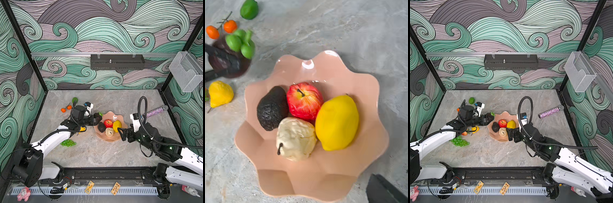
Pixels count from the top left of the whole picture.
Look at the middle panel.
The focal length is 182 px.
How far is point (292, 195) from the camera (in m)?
0.256
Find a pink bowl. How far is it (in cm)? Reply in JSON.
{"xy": [322, 182], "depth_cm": 26.4}
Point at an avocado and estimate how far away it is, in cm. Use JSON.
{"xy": [272, 108], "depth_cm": 31.4}
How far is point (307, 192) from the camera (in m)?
0.253
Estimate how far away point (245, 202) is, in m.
0.319
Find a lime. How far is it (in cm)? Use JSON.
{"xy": [249, 9], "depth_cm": 56.5}
